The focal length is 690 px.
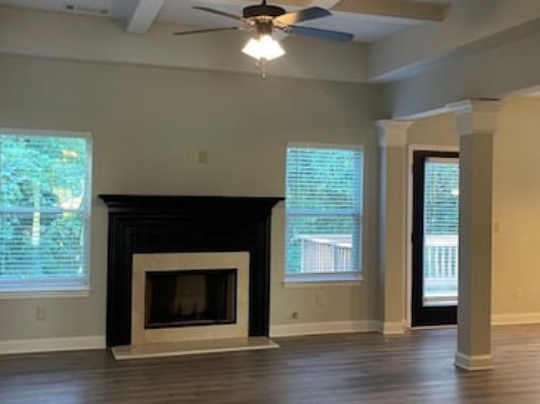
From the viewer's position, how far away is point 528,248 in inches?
320

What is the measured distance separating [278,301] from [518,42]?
3.58 metres

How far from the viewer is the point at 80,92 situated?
21.9ft

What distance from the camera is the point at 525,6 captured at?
4584mm

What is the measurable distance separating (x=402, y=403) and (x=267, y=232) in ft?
8.98

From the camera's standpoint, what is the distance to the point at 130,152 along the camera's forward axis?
6807 mm

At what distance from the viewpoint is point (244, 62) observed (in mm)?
6852

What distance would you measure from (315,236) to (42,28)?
3354 millimetres

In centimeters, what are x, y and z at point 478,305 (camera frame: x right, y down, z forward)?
(179, 89, 585)

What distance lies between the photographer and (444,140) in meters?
7.93

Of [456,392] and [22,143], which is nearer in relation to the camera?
[456,392]

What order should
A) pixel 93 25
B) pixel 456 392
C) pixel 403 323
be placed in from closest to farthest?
1. pixel 456 392
2. pixel 93 25
3. pixel 403 323

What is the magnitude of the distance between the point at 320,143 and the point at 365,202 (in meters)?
0.82

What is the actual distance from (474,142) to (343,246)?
7.33 ft

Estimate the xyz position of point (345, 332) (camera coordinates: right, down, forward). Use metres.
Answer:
(0.82, 1.41, 7.45)

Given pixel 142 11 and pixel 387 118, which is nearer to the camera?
pixel 142 11

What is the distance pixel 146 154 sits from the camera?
6.85 metres

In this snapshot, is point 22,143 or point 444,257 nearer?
point 22,143

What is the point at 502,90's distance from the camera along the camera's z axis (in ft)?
17.7

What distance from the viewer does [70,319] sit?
21.9ft

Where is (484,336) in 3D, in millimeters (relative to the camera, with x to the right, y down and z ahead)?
(1846, 1162, 5855)

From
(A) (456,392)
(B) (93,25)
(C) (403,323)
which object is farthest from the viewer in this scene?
(C) (403,323)

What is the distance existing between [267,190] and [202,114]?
103cm
